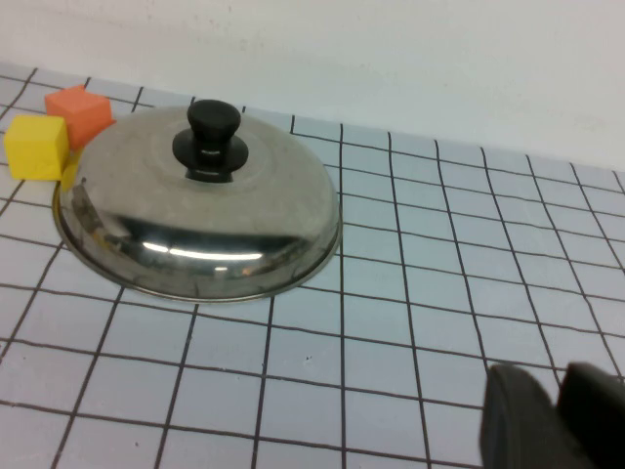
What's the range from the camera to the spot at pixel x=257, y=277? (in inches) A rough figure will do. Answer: 15in
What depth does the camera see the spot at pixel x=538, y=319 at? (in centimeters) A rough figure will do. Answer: 43cm
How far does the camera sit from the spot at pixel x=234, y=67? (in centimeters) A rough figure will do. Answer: 55cm
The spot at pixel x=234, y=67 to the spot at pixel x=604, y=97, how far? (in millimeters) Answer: 353mm
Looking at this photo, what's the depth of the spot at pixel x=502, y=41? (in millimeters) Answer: 534mm
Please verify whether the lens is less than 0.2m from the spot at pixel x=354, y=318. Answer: no
